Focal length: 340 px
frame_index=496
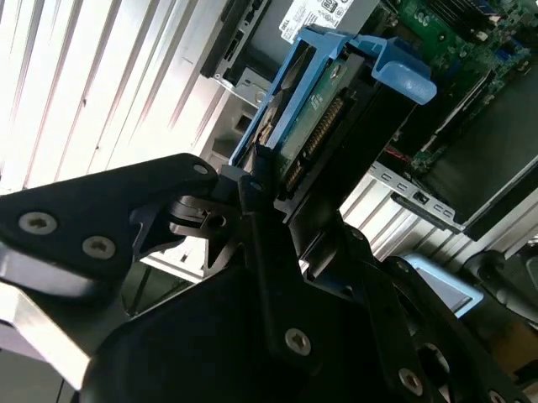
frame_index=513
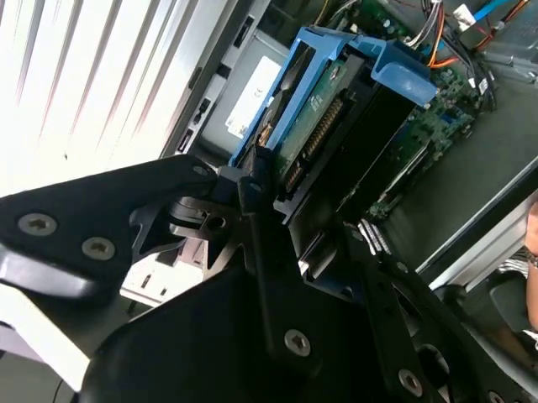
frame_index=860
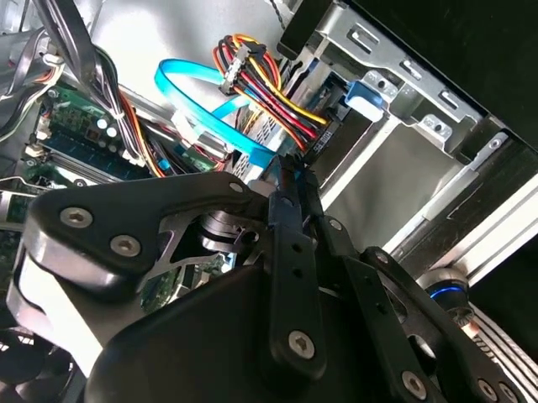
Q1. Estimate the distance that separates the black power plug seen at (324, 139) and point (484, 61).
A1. 0.066 m.

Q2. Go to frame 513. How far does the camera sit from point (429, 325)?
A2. 0.098 m.

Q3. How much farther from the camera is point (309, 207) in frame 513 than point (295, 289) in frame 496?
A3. 0.053 m.

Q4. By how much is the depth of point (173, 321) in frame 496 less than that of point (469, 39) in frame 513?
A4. 0.315 m.

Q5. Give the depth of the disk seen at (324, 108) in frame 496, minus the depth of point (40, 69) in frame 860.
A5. -0.108 m.

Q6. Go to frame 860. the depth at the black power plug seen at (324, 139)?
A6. 0.153 m.

